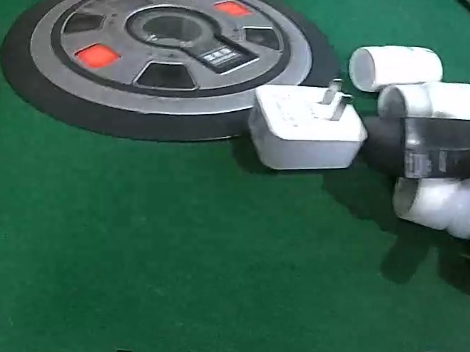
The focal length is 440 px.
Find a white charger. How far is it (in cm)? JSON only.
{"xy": [301, 126], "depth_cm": 19.4}
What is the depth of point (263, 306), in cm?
16.4
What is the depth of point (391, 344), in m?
0.168
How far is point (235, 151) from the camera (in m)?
0.210
